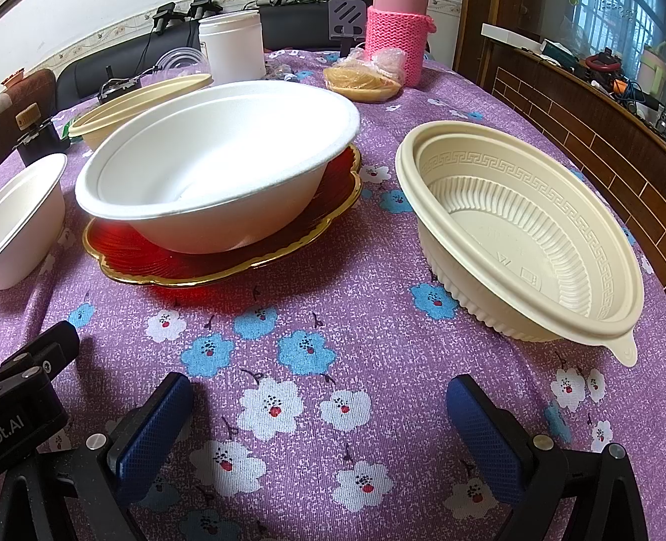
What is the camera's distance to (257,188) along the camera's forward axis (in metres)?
0.093

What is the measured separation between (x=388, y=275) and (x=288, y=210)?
56 millimetres

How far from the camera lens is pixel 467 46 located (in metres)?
1.053

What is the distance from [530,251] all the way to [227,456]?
0.194 metres

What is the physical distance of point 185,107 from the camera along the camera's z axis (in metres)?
0.173

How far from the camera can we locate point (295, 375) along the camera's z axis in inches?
4.41

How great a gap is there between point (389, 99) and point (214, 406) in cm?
32.9

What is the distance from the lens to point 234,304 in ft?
0.431

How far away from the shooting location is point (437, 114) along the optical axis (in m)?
0.269

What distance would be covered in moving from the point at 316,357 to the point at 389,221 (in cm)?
9.0

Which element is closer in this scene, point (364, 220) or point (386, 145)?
point (364, 220)

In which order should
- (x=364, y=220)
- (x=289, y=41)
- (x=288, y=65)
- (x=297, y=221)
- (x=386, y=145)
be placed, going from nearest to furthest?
(x=297, y=221) → (x=364, y=220) → (x=386, y=145) → (x=288, y=65) → (x=289, y=41)

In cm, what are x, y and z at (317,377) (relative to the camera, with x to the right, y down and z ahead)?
(-0.6, 4.1, 11.2)

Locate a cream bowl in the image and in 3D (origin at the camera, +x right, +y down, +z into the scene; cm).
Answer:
(524, 232), at (12.6, -2.6, 17.2)

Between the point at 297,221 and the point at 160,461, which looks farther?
the point at 297,221

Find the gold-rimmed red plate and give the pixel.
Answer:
[225,262]

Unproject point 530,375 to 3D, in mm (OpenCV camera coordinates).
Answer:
(90, 46, 112)

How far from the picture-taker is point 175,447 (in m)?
0.089

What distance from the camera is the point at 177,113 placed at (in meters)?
0.170
